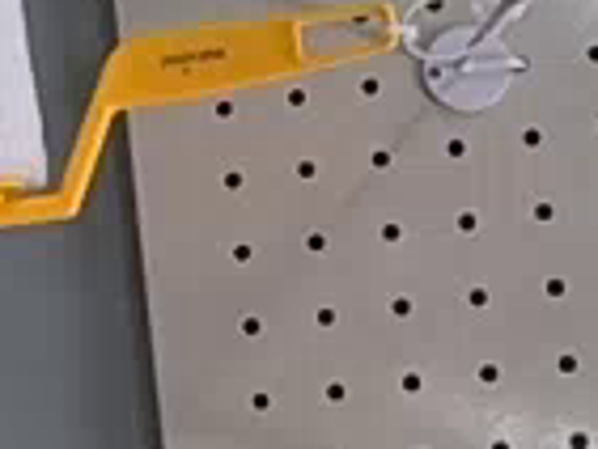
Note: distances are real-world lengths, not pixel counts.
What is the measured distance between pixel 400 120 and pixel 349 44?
3.6cm

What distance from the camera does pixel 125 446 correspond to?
37.8 cm

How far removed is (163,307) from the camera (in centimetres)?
35.7

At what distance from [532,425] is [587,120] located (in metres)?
0.118

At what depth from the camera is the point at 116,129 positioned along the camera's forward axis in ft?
1.294

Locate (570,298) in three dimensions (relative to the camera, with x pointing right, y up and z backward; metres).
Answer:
(0.101, -0.028, -0.353)

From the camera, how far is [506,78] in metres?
0.362

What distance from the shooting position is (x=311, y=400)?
13.79 inches

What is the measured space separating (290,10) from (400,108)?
0.059 metres

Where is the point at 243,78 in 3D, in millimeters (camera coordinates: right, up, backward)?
(-18, 46, -295)

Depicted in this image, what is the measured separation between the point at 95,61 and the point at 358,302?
0.157m

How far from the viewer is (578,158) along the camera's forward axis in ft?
1.178

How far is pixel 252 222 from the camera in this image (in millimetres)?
360

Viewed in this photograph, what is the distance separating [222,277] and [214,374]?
0.038 metres

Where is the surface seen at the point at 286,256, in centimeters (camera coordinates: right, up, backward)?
(-0.6, -1.3, -35.8)

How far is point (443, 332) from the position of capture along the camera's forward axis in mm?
352

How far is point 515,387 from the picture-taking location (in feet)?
1.145
